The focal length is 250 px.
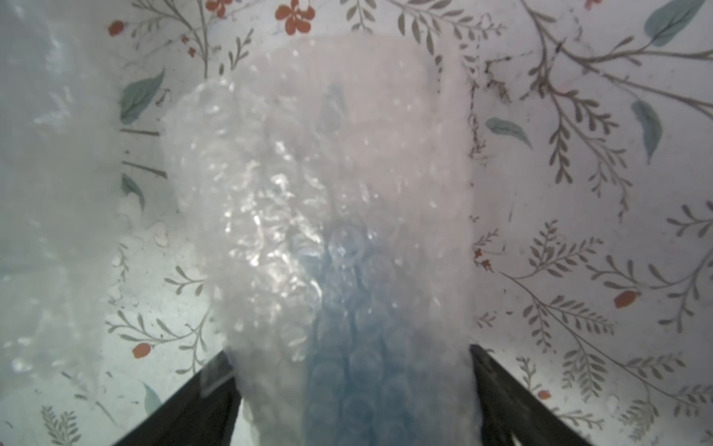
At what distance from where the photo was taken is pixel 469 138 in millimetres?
119

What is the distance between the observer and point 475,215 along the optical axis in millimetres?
122

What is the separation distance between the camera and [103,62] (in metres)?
0.118

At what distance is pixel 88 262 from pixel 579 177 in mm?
248

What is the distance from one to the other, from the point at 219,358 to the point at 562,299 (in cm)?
15.6

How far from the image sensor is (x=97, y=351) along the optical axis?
0.133 metres

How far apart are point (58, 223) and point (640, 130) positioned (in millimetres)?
287

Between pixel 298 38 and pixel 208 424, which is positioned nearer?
pixel 208 424

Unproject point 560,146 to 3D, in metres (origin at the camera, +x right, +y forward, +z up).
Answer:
(0.099, 0.118, 0.032)

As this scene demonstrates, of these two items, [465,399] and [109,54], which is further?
[109,54]

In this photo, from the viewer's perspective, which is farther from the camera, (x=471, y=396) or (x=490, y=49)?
(x=490, y=49)

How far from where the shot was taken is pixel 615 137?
11.7 cm

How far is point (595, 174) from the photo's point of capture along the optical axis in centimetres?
11.9

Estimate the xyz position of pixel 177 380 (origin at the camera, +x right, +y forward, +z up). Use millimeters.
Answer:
(-95, 134, -81)

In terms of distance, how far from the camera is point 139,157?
122 mm

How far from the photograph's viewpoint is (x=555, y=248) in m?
0.123

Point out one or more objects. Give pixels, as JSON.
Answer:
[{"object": "blue vase", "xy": [358, 367]}, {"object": "bubble wrap", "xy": [308, 173]}]

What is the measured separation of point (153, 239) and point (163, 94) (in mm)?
66
